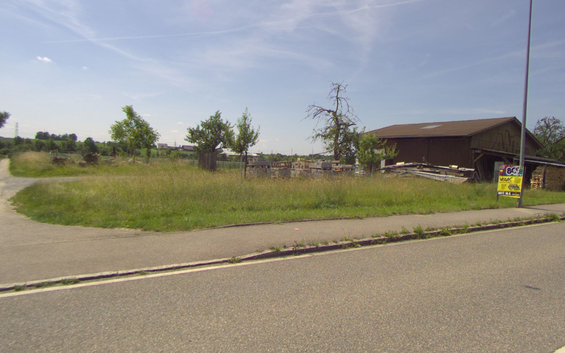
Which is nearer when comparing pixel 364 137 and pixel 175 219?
pixel 175 219

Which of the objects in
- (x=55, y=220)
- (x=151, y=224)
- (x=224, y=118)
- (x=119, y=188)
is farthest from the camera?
(x=224, y=118)

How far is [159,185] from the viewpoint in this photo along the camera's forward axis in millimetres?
11091

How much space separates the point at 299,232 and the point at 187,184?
519 centimetres

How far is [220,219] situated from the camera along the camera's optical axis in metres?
7.47

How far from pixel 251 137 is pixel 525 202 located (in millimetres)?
12048

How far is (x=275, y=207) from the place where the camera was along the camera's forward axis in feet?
30.3

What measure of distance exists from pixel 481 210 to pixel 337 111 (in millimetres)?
14503

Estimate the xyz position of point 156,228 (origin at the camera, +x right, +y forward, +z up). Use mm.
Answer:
(-2507, 6820, -993)

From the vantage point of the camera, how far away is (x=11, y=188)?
14.3 m

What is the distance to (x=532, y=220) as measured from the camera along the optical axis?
427 inches

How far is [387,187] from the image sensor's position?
12.2 metres

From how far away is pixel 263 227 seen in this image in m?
7.23

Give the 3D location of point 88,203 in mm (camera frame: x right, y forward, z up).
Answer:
(-5230, 9196, -697)

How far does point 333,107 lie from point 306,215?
19613 mm

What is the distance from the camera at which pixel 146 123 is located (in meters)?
30.6

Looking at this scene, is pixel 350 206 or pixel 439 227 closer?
pixel 439 227

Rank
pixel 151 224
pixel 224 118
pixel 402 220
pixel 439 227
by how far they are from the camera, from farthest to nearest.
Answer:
pixel 224 118, pixel 402 220, pixel 439 227, pixel 151 224

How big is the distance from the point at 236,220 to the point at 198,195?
1.89 m

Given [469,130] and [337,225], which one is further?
[469,130]

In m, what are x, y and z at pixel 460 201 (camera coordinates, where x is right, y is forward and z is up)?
(6.45, 12.78, -0.88)

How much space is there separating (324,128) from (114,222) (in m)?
21.1

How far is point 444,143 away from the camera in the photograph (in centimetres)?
3425
